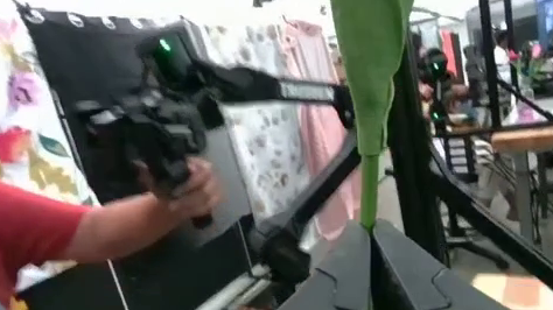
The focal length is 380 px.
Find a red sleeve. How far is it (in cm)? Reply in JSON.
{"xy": [28, 222], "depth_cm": 57.9}
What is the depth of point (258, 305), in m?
2.32
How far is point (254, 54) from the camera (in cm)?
272.6
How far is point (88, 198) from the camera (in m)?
1.72
